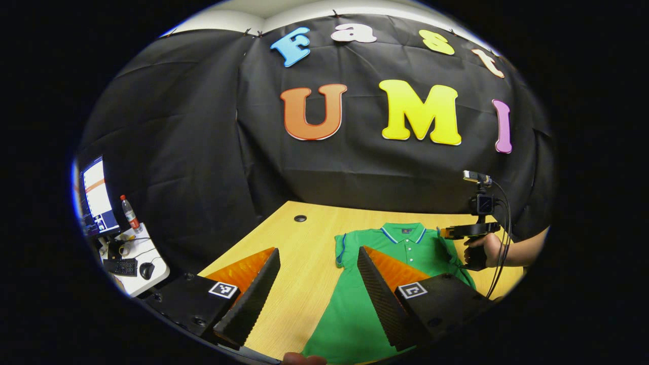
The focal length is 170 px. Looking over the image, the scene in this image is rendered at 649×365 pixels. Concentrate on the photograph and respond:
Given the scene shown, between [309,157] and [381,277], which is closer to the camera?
[381,277]

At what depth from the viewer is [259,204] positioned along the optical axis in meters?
0.832

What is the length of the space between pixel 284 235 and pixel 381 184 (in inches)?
17.16

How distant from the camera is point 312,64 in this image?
56.8 cm

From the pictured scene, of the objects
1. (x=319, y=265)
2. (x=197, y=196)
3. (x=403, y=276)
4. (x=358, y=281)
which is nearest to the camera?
(x=403, y=276)

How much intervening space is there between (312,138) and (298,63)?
471 millimetres

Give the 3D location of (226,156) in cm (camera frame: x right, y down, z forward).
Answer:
(-44.7, -14.5, 64.4)

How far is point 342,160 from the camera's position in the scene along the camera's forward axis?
25.87 inches

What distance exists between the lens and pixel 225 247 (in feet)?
2.162

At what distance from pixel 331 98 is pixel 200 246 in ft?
3.135

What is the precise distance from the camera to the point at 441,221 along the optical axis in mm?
522

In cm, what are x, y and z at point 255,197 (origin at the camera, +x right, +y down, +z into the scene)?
(-36.2, 8.2, 81.1)

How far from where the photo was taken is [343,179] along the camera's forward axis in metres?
0.680

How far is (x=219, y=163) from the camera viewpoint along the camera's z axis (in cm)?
61.6

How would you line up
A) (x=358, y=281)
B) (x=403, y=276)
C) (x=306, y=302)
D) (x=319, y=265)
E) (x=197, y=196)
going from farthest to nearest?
(x=197, y=196) → (x=319, y=265) → (x=358, y=281) → (x=306, y=302) → (x=403, y=276)

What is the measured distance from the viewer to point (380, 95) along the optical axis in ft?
1.737

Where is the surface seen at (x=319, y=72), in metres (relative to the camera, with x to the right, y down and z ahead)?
(-0.018, -0.585, 0.575)

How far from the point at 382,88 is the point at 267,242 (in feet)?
2.527

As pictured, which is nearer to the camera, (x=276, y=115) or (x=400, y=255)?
(x=400, y=255)

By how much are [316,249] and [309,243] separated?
1.57 inches

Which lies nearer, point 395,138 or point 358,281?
point 358,281

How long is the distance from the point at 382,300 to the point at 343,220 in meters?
0.545

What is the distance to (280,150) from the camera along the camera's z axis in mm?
720
